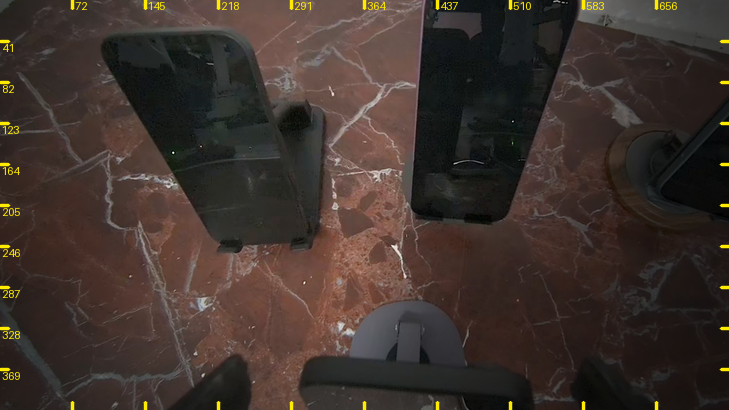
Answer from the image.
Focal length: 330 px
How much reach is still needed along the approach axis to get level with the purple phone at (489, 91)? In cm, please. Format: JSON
{"answer_cm": 11.5}
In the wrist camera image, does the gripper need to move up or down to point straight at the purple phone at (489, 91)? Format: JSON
{"answer": "up"}
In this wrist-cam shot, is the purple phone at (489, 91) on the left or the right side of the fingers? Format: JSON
{"answer": "right"}
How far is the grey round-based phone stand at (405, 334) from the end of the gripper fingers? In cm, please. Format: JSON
{"answer_cm": 14.8}
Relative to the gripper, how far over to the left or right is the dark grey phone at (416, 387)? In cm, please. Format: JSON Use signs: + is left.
{"left_cm": -0.3}
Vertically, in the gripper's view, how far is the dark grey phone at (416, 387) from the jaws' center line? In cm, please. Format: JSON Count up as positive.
{"up_cm": -0.2}
